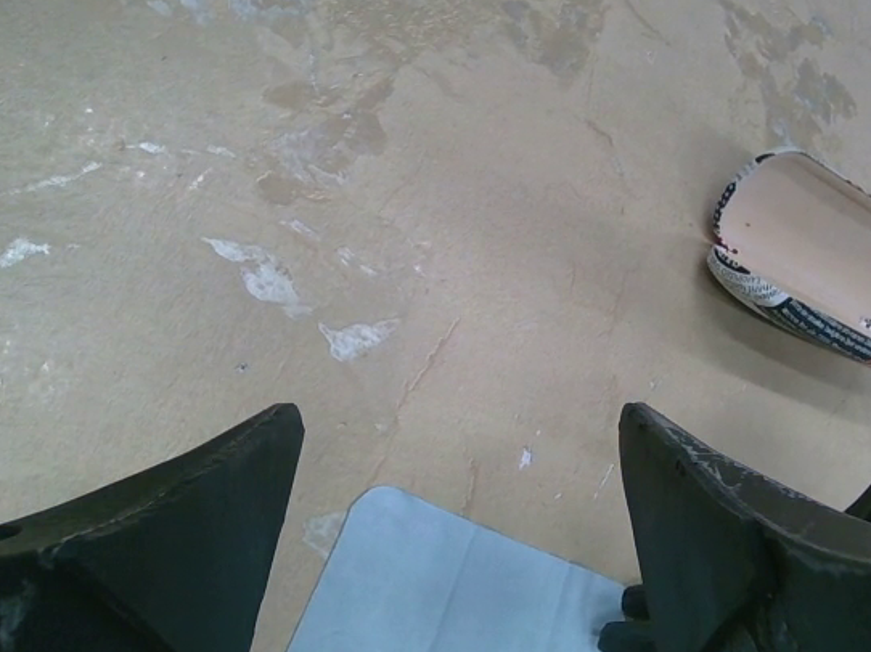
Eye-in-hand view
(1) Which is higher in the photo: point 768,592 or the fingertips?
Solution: The fingertips.
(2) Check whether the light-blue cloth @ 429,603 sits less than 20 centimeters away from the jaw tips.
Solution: Yes.
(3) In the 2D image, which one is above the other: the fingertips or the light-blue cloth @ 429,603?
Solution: The fingertips.
